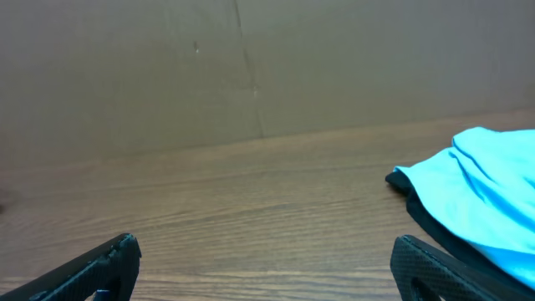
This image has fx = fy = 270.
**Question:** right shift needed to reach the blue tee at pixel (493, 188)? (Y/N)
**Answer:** Y

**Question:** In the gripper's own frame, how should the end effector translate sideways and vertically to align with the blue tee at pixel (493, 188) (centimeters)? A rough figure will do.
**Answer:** 27 centimetres to the right; 11 centimetres down

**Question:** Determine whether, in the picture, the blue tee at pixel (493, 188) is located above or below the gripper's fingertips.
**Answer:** above

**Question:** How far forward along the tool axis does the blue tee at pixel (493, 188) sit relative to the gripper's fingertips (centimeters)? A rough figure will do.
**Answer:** 21 centimetres

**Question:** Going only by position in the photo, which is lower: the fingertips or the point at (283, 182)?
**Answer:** the fingertips

